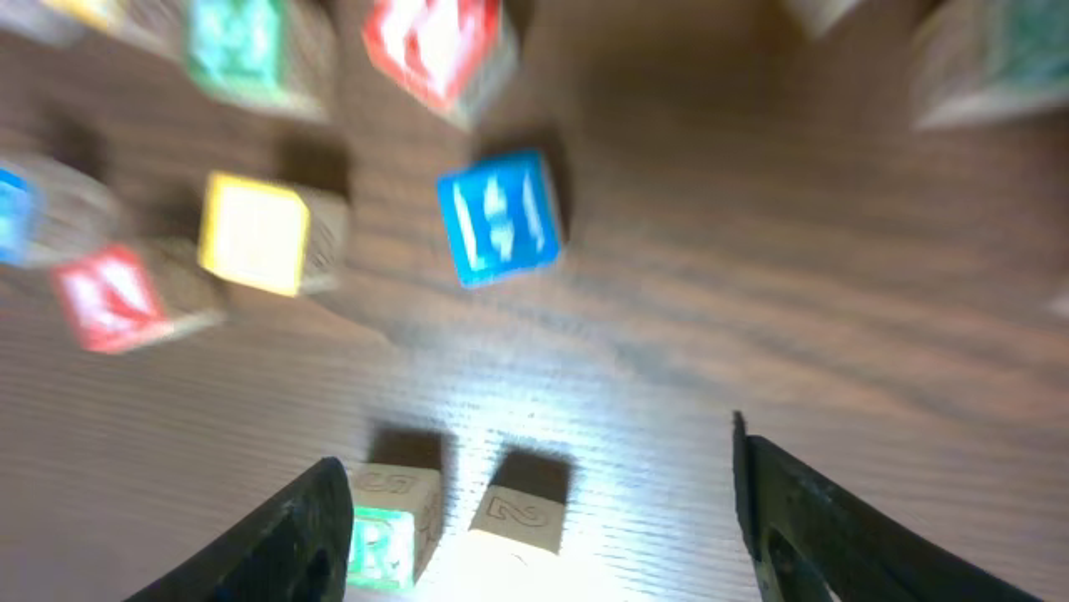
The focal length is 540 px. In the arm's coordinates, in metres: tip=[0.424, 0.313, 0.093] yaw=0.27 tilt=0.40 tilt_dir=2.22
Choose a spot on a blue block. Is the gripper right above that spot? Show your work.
Blue block: pixel (498, 206)
Spot straight below the gripper: (572, 383)
Gap right in the picture: about -0.018 m
Gap up in the picture: about 0.057 m
Picture right, in the arm's axes = (cos(yaw), sin(yaw)) = (cos(0.27), sin(0.27)) = (0.964, 0.267)
Picture up, in the arm's axes = (-sin(yaw), cos(yaw)) = (-0.267, 0.964)
Move = gap right * picture right + gap up * picture up = -0.018 * (0.964, 0.267) + 0.057 * (-0.267, 0.964) = (-0.033, 0.050) m
Target = tip + move = (0.424, 0.313) + (-0.033, 0.050) = (0.391, 0.363) m
Length of the move = sqrt((-0.033)^2 + 0.050^2) = 0.060 m
Lined up (within 0.02 m)? 0.060 >= 0.02, so no
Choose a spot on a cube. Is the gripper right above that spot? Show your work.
Cube: pixel (273, 231)
Spot straight below the gripper: (572, 383)
Gap right in the picture: about -0.089 m
Gap up in the picture: about 0.051 m
Picture right, in the arm's axes = (cos(yaw), sin(yaw)) = (cos(0.27), sin(0.27)) = (0.964, 0.267)
Picture up, in the arm's axes = (-sin(yaw), cos(yaw)) = (-0.267, 0.964)
Move = gap right * picture right + gap up * picture up = -0.089 * (0.964, 0.267) + 0.051 * (-0.267, 0.964) = (-0.099, 0.025) m
Target = tip + move = (0.424, 0.313) + (-0.099, 0.025) = (0.325, 0.338) m
Length of the move = sqrt((-0.099)^2 + 0.025^2) = 0.102 m
Lined up (within 0.02 m)? 0.102 >= 0.02, so no
